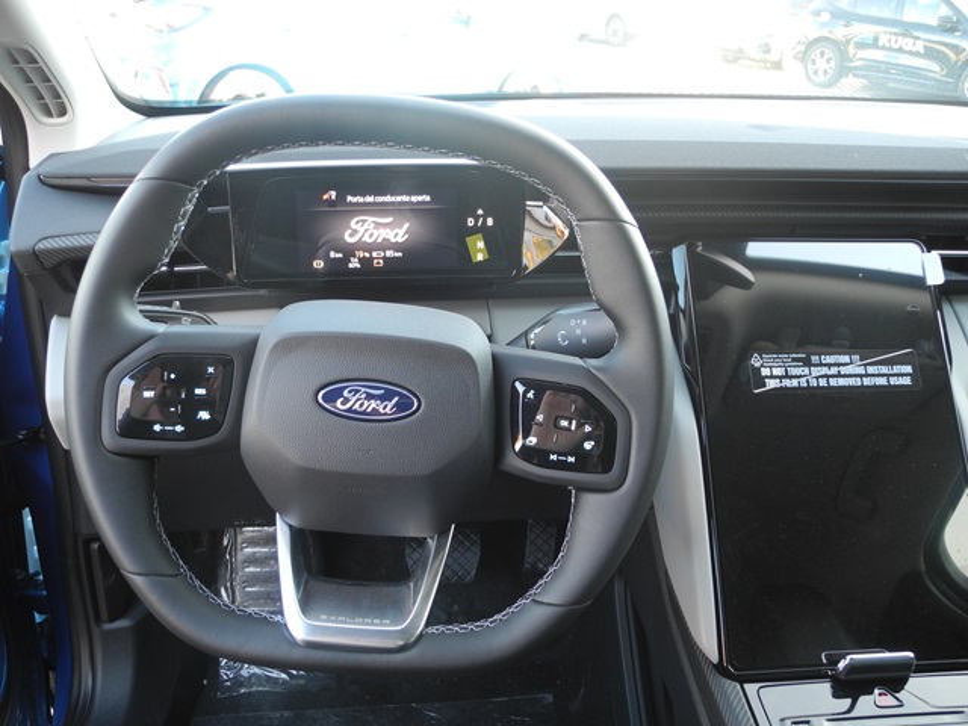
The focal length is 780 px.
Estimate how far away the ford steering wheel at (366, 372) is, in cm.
48.9
